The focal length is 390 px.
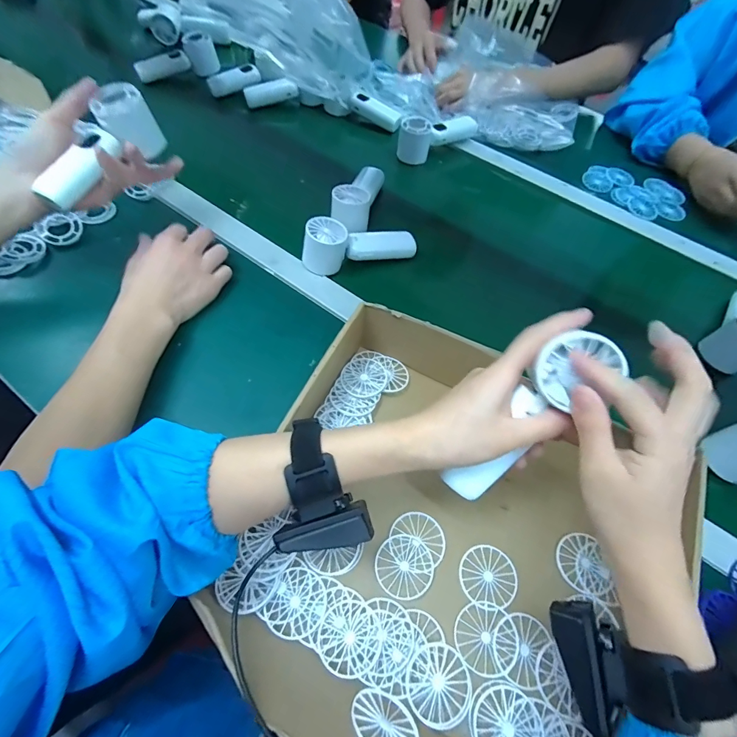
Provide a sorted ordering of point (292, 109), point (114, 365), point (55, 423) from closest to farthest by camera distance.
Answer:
1. point (55, 423)
2. point (114, 365)
3. point (292, 109)

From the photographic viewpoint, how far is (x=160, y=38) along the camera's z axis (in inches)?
33.98

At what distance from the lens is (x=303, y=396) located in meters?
0.353

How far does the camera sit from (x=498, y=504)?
0.387 meters

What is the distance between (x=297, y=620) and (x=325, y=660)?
0.118ft

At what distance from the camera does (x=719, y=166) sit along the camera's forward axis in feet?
2.065

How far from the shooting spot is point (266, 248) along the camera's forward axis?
55.1cm

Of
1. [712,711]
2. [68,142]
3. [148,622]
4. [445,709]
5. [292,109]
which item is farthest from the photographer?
[292,109]

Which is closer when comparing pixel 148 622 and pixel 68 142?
pixel 148 622

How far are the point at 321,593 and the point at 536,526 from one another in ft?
0.688

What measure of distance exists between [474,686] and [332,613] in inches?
4.83

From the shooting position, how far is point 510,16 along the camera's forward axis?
2.719ft

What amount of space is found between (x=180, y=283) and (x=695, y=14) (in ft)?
3.274

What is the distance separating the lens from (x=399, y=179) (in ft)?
2.419

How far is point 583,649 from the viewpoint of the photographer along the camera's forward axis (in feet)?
0.852

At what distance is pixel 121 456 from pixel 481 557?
0.304 metres

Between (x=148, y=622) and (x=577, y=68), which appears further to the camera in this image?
(x=577, y=68)

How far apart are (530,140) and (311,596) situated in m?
0.809

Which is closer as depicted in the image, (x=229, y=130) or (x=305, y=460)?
(x=305, y=460)

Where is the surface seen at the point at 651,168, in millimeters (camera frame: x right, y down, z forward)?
(537, -379, 744)

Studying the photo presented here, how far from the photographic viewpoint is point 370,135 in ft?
2.658

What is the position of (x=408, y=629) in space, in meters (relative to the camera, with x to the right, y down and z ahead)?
(0.032, 0.212, 0.320)

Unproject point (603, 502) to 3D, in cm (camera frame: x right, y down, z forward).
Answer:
(15.0, 8.5, 25.0)
